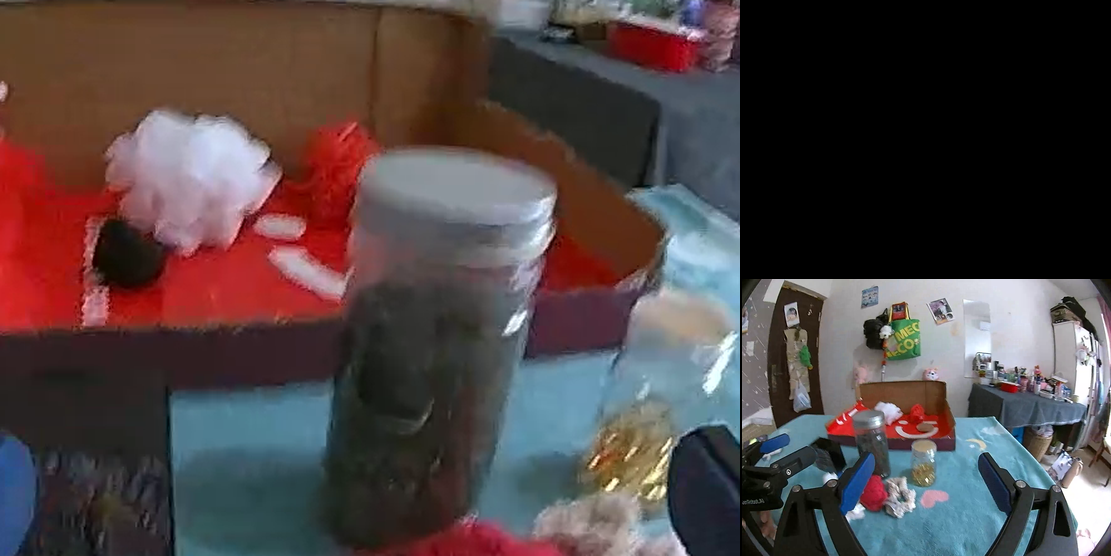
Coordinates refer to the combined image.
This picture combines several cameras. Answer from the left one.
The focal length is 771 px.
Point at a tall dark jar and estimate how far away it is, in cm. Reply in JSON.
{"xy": [434, 334], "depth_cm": 21.1}
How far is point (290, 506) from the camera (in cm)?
26.4
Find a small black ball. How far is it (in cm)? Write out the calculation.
Location: (127, 252)
Edges: (94, 240), (158, 280)
Size in pixels = √((158 − 94)² + (280 − 240)²) = 75 px
Real size ≈ 4.0 cm
Depth = focal length × real size ÷ size in pixels = 771 × 4.0 ÷ 75 = 41.1 cm
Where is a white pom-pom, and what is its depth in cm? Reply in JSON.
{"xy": [189, 170], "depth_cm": 43.0}
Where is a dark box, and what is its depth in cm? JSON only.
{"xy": [95, 497], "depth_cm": 19.0}
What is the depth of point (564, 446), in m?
0.309
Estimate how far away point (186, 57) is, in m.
0.521
